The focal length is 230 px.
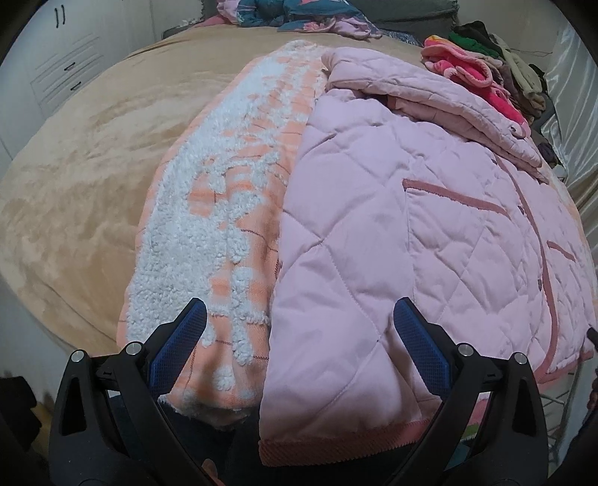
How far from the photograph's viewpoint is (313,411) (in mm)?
82

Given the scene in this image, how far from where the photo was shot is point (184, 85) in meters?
0.333

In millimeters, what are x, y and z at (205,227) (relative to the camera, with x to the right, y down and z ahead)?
(-68, -8, 159)

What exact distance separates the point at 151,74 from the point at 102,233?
53.3cm

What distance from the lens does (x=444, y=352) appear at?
2.50 inches

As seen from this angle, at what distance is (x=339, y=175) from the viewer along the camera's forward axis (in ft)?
0.524

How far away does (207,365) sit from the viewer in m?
0.115

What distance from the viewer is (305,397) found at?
83 millimetres

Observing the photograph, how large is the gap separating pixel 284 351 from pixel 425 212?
138 millimetres

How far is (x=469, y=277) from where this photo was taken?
0.133m

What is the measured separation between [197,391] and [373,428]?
0.098 m

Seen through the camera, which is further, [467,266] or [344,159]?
[344,159]

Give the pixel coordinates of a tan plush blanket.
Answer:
(82, 179)

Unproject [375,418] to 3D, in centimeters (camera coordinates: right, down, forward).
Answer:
(3.7, 8.8, 8.2)

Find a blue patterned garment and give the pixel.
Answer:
(295, 14)

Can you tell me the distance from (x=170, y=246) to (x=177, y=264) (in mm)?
17

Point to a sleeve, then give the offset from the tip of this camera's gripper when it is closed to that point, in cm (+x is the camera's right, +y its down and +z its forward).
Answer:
[448, 108], offset (21.1, -21.6, 10.4)

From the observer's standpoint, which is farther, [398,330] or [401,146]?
[401,146]

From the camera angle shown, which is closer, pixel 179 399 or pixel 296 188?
pixel 179 399

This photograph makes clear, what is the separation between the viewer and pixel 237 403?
0.103 metres
